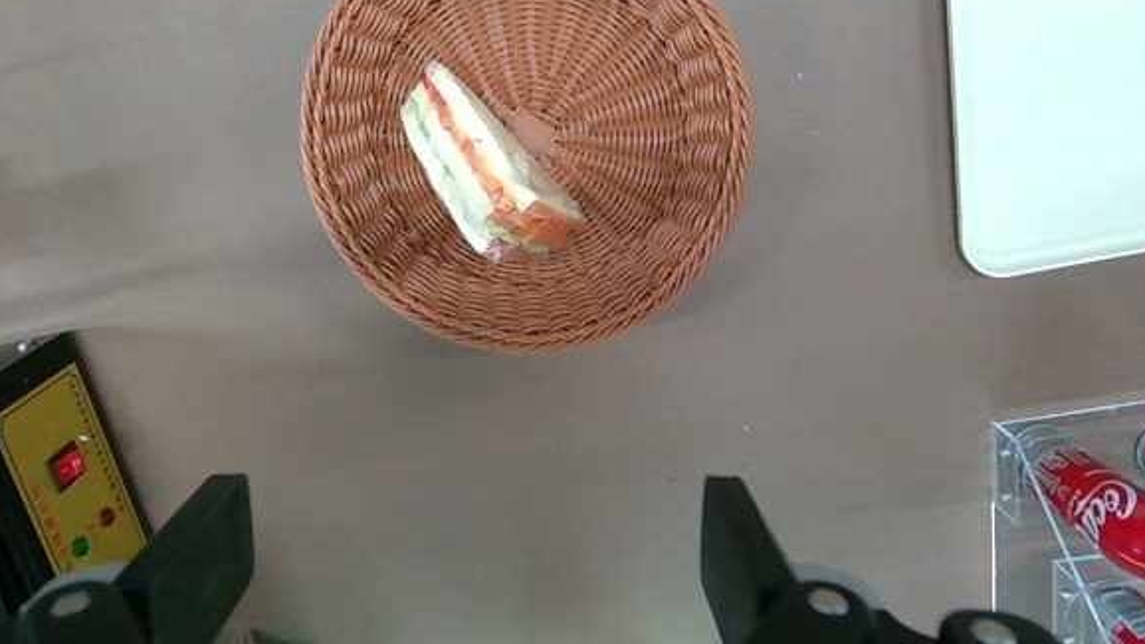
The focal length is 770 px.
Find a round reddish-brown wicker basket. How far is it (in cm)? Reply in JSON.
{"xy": [379, 16], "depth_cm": 49.6}
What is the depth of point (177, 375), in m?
0.60
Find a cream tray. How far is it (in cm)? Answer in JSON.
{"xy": [1070, 76], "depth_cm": 54.1}
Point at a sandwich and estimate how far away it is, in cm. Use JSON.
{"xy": [486, 167], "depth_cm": 45.1}
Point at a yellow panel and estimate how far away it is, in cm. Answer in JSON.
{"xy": [66, 476], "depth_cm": 54.9}
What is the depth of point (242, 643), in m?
0.65
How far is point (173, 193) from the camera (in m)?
0.56
